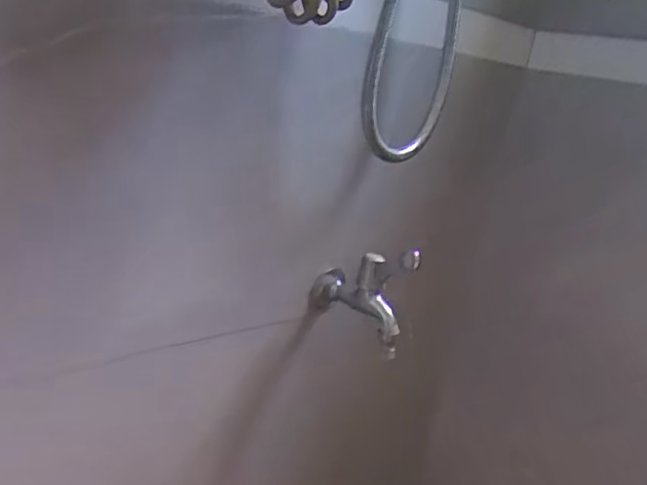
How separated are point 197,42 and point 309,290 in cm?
29.9

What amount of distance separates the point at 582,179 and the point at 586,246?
83 millimetres

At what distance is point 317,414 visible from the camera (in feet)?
2.922

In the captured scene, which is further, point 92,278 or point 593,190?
point 593,190

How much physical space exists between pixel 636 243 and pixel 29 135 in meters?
0.677

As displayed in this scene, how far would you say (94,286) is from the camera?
51.0cm

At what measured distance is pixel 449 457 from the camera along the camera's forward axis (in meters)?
0.936

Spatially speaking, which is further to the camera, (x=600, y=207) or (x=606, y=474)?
(x=606, y=474)

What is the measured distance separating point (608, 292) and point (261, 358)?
0.441m

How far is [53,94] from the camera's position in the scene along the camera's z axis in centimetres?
43.5

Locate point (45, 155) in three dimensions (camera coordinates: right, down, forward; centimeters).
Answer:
(-19.9, -6.3, 44.8)

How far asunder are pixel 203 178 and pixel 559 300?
1.684ft

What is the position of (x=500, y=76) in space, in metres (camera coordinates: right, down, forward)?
(0.218, -0.206, 0.807)

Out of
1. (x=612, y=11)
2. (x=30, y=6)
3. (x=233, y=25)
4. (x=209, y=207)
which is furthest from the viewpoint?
(x=612, y=11)

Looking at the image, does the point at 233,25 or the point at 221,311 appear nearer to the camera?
the point at 233,25

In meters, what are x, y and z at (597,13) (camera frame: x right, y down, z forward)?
(0.306, -0.257, 0.738)

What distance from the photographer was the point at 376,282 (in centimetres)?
65.0

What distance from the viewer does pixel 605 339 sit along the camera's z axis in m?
0.830

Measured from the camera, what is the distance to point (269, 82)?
1.803 ft

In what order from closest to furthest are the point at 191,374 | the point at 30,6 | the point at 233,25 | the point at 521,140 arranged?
the point at 30,6, the point at 233,25, the point at 191,374, the point at 521,140

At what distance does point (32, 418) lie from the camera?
50.1 centimetres

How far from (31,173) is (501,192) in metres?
0.587

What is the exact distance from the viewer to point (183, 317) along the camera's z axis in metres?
0.578
